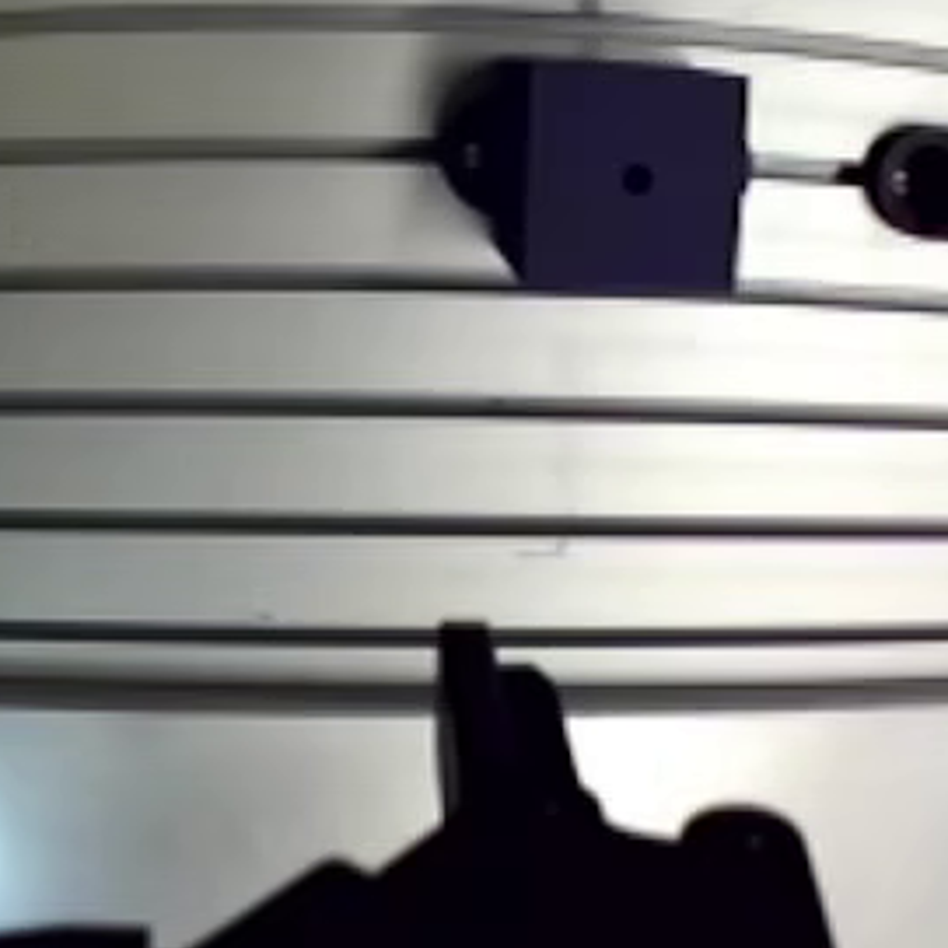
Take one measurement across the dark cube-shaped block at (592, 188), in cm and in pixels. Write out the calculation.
Physical size ≈ 7.7 cm
Opposite edges: (592, 61), (592, 292)
Size in the image = 292 − 61 = 231 px
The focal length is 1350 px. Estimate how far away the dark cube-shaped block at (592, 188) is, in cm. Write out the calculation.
Depth = focal length × physical size ÷ size in the image = 1350 × 7.7 ÷ 231 = 45.0 cm
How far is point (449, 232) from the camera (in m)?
0.50
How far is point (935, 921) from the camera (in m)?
0.60
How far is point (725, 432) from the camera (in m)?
0.53
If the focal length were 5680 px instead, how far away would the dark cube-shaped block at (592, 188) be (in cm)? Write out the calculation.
Depth = focal length × physical size ÷ size in the image = 5680 × 7.7 ÷ 231 = 189.3 cm
